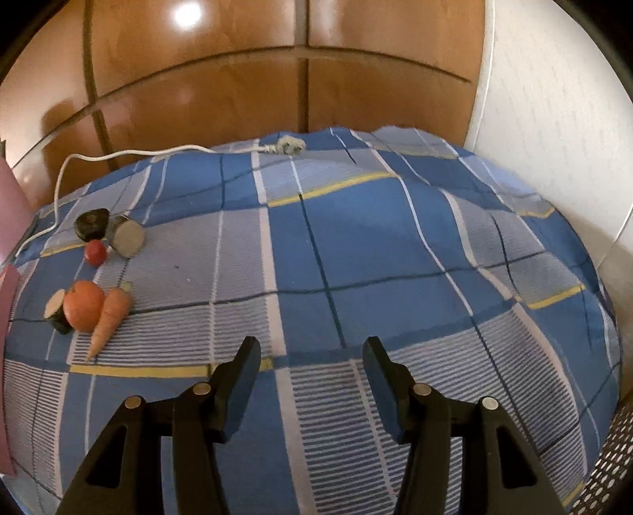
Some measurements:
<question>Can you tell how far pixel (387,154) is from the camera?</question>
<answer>31.8 centimetres</answer>
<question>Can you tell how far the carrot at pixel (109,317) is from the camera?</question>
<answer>12.4 centimetres</answer>
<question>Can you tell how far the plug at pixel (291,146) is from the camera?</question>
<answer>28.1 centimetres</answer>
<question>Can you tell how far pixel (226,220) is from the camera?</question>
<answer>21.2 centimetres</answer>
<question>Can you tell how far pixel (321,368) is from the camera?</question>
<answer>12.5 centimetres</answer>
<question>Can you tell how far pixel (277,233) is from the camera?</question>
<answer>19.9 centimetres</answer>
